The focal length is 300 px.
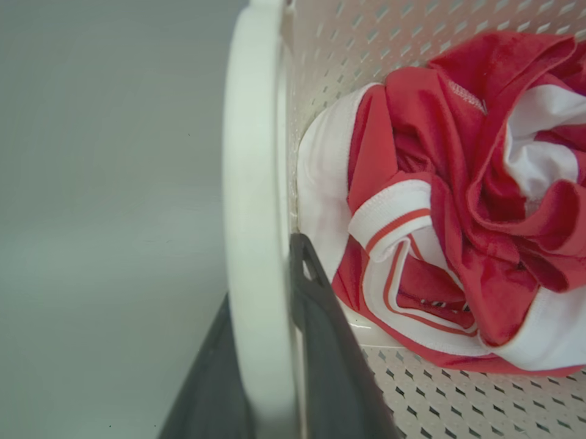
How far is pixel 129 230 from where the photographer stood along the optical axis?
285mm

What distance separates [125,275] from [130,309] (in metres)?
0.034

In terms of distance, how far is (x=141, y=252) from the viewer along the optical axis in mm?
281

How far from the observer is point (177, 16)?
34.3 centimetres

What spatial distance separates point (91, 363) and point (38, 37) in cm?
37.4

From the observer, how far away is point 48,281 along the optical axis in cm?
28.0

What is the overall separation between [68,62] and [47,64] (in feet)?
0.080

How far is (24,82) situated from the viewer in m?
0.322

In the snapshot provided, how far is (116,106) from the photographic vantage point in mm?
323

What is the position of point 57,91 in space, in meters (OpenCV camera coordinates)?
(-0.268, -0.147, 0.324)

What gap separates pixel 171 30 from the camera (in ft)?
1.114

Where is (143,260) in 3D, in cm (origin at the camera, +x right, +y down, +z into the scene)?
(-14.5, 3.9, 28.0)

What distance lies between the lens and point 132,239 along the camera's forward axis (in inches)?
11.15

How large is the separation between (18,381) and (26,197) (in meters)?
0.190

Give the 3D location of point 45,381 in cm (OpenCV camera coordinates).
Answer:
(-24.4, 16.0, 26.6)

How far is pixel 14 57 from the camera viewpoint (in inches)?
12.71

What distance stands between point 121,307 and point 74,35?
320 mm

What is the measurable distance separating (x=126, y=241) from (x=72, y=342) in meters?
0.114
